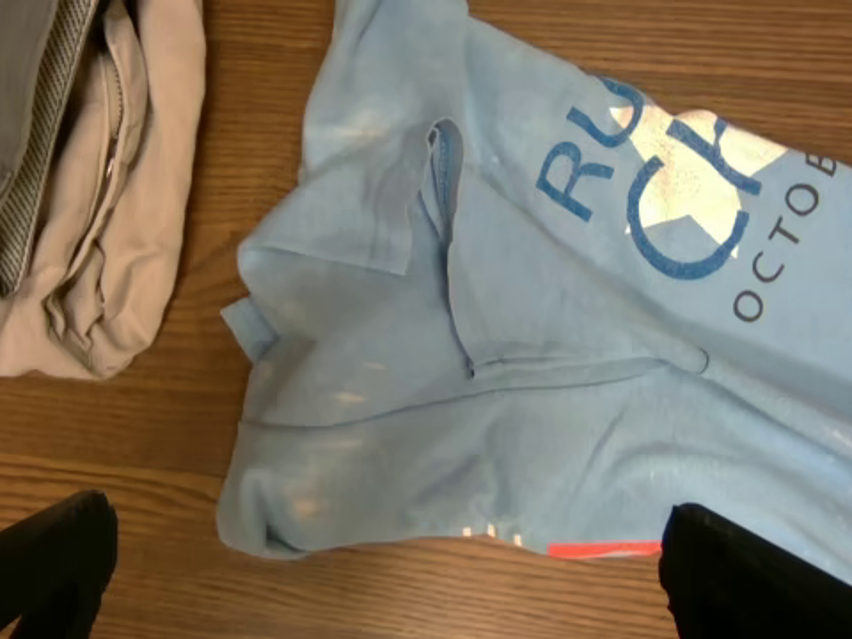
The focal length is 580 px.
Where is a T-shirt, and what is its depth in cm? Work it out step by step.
Pixel: (597, 316)
Endpoints: (584, 541), (622, 83)
Size in the image = √((622 − 584)² + (541 − 83)²) = 460 px
Real size ≈ 21.7 cm
Depth = focal length × real size / size in the image = 580 × 21.7 / 460 = 27.4 cm
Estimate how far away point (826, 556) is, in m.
0.276
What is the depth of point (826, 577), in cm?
6.8
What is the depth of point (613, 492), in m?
0.278
